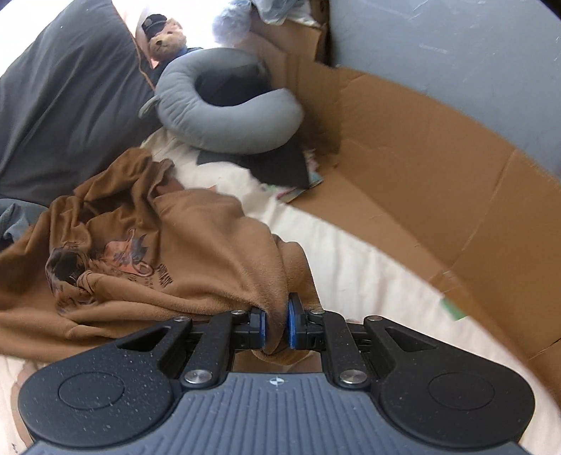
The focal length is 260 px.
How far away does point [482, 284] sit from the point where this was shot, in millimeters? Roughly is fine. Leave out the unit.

293

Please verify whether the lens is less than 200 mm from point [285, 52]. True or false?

false

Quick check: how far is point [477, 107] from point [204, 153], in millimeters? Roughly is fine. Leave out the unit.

433

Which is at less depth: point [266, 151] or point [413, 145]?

point [413, 145]

